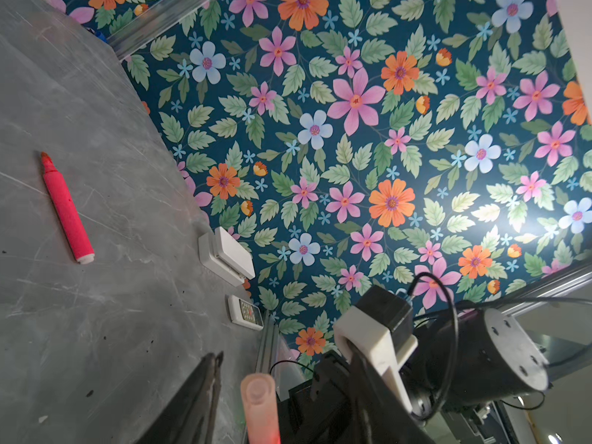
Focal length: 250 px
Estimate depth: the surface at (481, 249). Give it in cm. 69.1
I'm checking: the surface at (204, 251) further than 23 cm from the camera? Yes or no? Yes
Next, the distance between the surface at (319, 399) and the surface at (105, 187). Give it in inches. 14.2
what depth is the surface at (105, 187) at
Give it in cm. 33.3
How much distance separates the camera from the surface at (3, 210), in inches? 8.1
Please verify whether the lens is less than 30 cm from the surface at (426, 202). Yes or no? No
